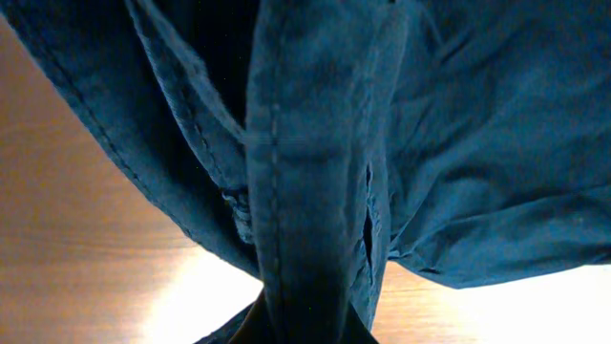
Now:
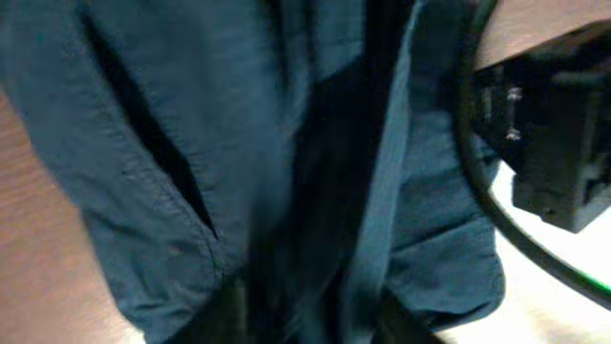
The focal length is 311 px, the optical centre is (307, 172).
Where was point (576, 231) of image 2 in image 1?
moved
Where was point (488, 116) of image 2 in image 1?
out of view
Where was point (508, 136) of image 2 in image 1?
out of view
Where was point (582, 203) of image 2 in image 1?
out of view
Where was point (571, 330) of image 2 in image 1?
out of view
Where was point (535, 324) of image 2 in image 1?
out of view
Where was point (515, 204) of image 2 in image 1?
moved
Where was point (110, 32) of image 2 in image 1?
out of view
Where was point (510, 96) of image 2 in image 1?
out of view
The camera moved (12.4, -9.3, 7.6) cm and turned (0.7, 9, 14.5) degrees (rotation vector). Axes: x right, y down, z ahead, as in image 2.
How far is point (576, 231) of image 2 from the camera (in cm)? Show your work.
In image 1: it moved, so can't triangulate
Depth ~ 12.3 cm
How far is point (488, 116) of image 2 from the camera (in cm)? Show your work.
In image 1: out of view, so can't triangulate
Depth ~ 17.3 cm
